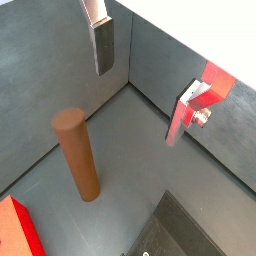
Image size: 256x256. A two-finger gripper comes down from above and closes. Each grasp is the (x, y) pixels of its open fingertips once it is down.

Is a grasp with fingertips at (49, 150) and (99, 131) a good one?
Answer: Yes

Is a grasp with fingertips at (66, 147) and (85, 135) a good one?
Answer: No

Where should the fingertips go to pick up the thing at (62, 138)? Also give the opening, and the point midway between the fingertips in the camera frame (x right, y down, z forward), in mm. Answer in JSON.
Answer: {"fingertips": [[52, 154], [97, 128]], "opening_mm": 59, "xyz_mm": [-62, 11, 197]}

